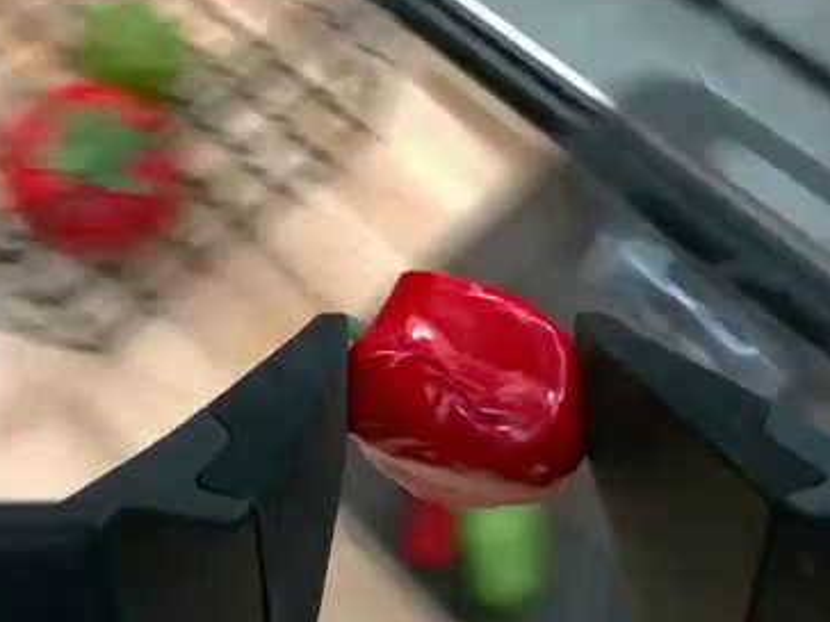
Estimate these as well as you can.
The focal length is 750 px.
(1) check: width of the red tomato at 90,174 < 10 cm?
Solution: Yes.
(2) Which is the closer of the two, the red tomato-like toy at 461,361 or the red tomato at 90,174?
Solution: The red tomato-like toy.
